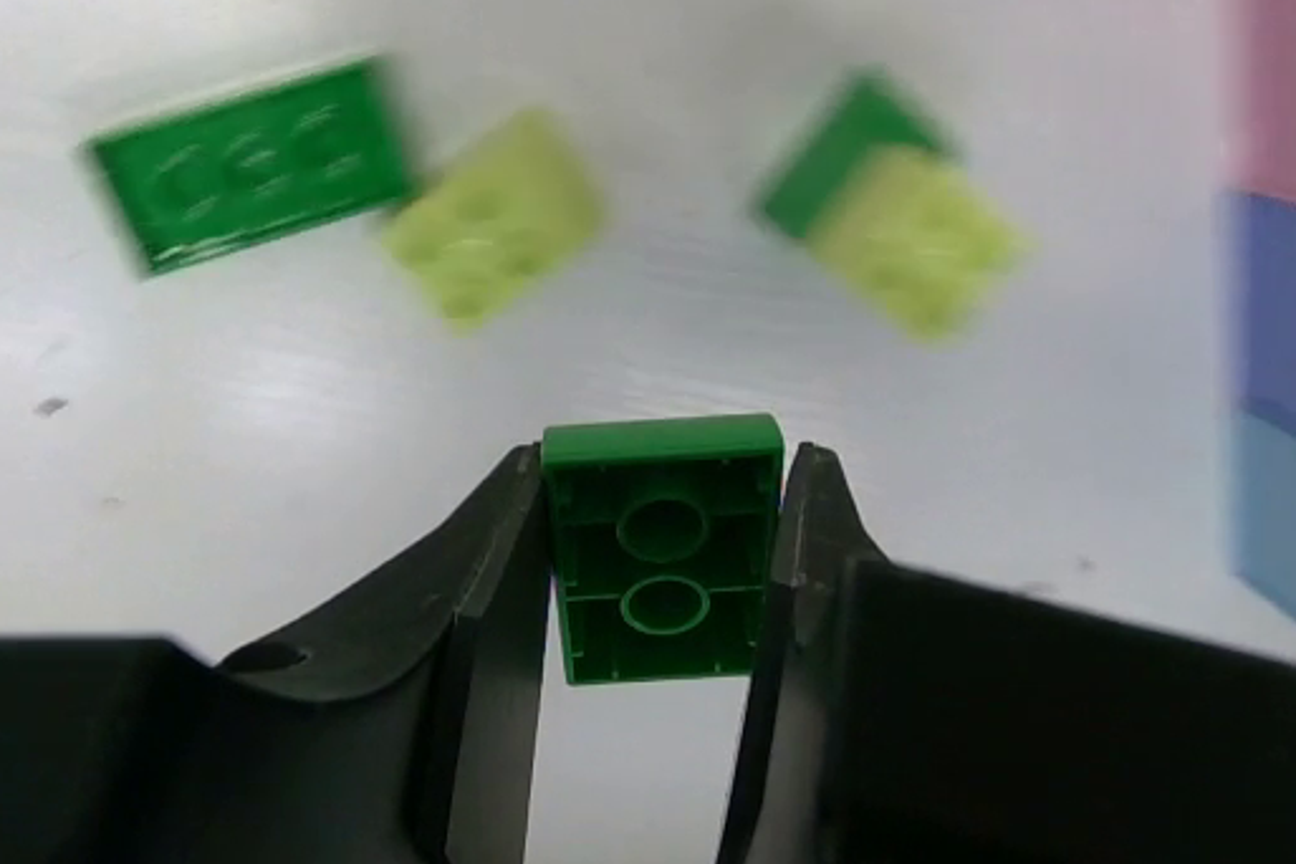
Prompt: If this photo were flipped upside down, would the dark green lego at [663, 509] appear below the pale yellow-green studded plastic brick at [511, 208]?
Response: No.

Prompt: If both were identical tools, which would look smaller to this wrist camera, the pale yellow-green studded plastic brick at [511, 208] or the dark green lego at [663, 509]?
Response: The pale yellow-green studded plastic brick.

